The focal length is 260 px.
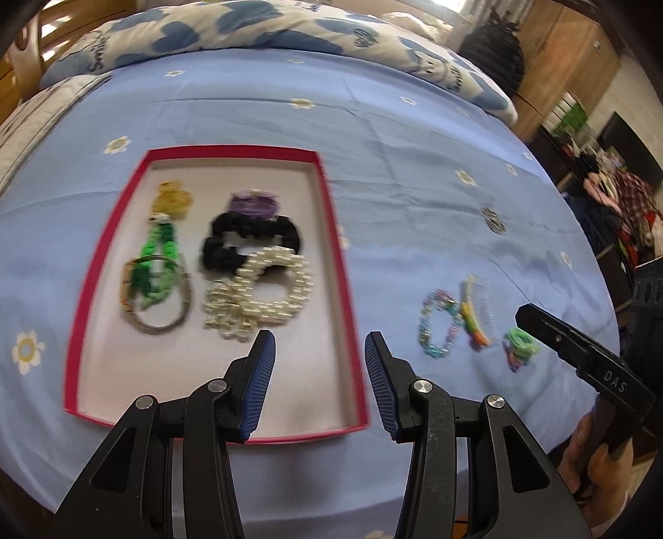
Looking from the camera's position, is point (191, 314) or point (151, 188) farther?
point (151, 188)

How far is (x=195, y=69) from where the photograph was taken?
412 mm

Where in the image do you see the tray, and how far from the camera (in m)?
(340, 265), 0.207 m

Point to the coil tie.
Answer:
[519,341]

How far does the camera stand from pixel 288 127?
339mm

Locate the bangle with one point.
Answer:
(159,292)

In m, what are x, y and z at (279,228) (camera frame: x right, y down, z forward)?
(-0.035, -0.038, 0.216)

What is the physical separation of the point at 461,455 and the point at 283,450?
0.504 feet

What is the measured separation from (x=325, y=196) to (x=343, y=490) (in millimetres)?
261

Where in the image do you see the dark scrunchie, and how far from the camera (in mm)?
(248, 238), 223 mm

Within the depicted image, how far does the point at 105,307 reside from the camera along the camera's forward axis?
158 mm

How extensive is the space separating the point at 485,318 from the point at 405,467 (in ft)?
0.61

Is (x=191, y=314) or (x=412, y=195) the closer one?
(x=191, y=314)

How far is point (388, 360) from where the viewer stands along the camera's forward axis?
0.306 feet

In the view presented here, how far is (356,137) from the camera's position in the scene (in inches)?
14.28

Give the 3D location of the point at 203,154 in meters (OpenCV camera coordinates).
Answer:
(-0.138, -0.141, 0.259)

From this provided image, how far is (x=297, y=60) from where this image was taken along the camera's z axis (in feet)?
1.75

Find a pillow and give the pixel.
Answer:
(289,29)

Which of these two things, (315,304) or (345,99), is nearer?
(315,304)

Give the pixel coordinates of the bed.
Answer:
(394, 174)

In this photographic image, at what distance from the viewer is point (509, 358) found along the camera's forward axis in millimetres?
222

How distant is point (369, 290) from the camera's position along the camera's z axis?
0.754 feet
